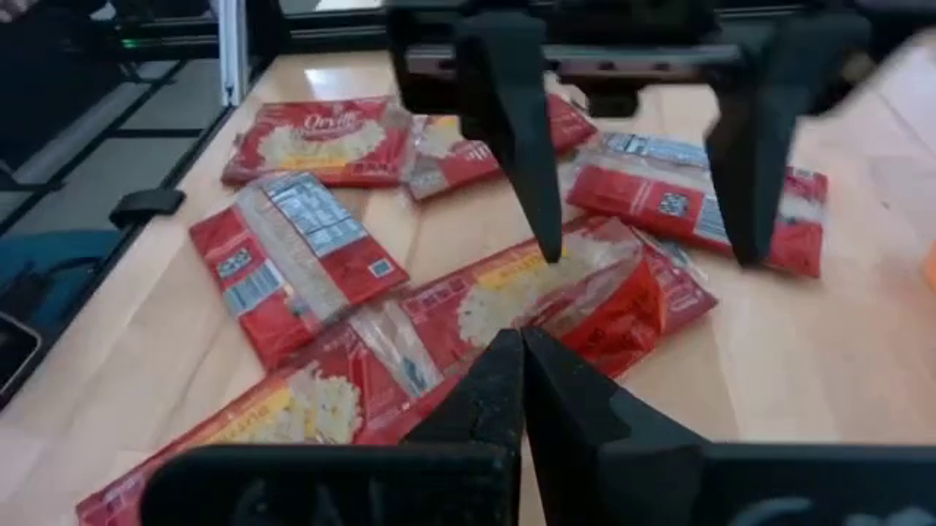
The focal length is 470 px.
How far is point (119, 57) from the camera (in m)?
0.602
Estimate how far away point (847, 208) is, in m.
0.321
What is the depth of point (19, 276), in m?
0.335
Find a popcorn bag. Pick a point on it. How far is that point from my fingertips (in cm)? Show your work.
Where the fingertips would meet: pixel (516, 346), depth: about 10.9 cm
Popcorn bag: pixel (297, 262), depth: about 31.7 cm
Forward = object depth - fingertip depth = 31.7 - 10.9 = 20.8 cm
Right of the fingertips: about -12.7 cm
Down from the fingertips: about -2.1 cm
Total distance = sqrt(forward^2 + right^2 + down^2) = sqrt(20.8^2 + (-12.7)^2 + (-2.1)^2) = 24.5 cm
